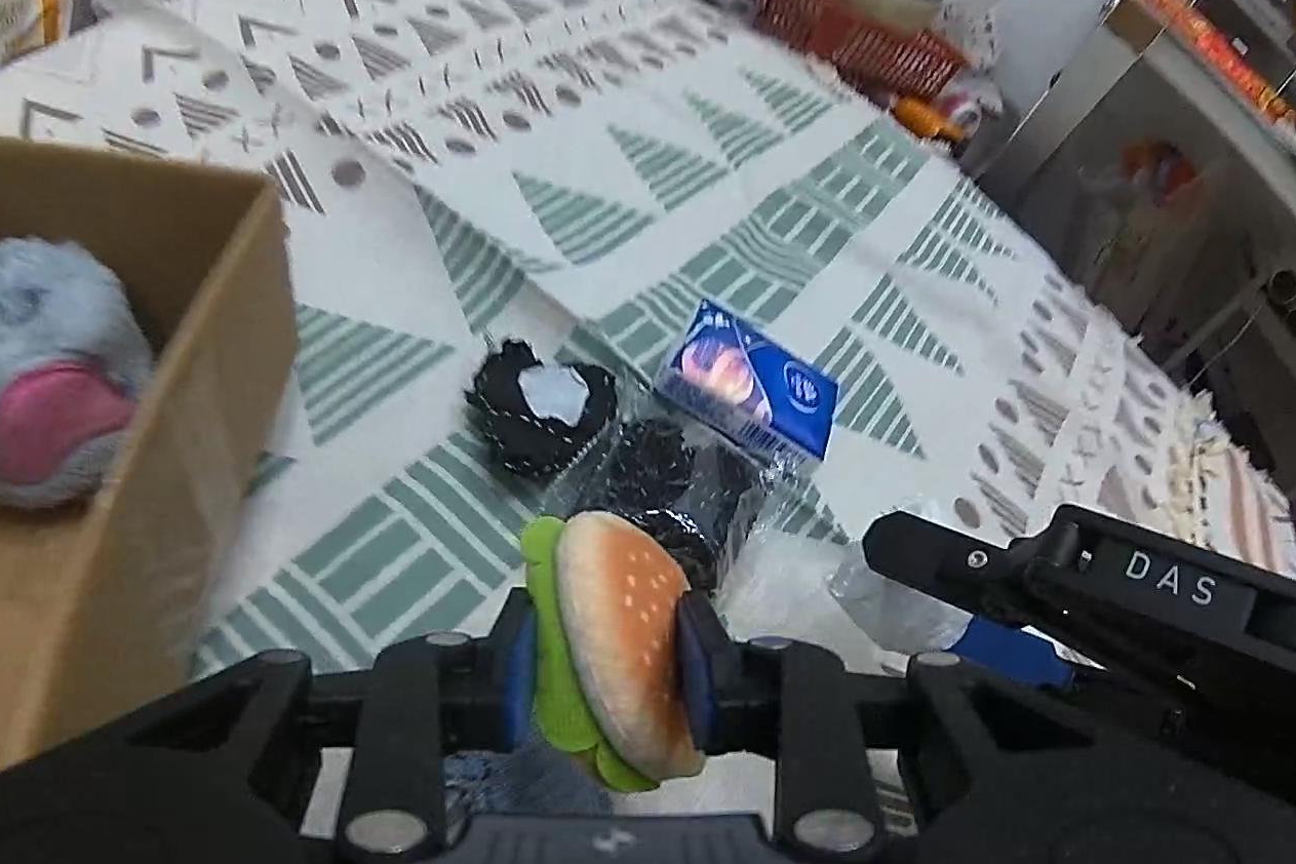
Operator: which way does the blue tissue pack need to move to get to the patterned cloth at (502, 132)? left or right?
Robot: left
Operator: How does the patterned cloth at (502, 132) compare with the plush hamburger toy in distance from the camera? Answer farther or closer.
Robot: farther
Operator: Which way, closer to the camera or farther from it, must the plush hamburger toy be carried to arrive at the blue tissue pack?
Robot: farther
Operator: The blue tissue pack narrower than 100 millimetres? (Y/N)
Robot: Y
Operator: As the frame is displayed, does the blue tissue pack sit down or up from the plush hamburger toy?
Robot: up
Operator: In this photo, would you say the plush hamburger toy is down or up from the patterned cloth at (502, 132)?
Robot: down
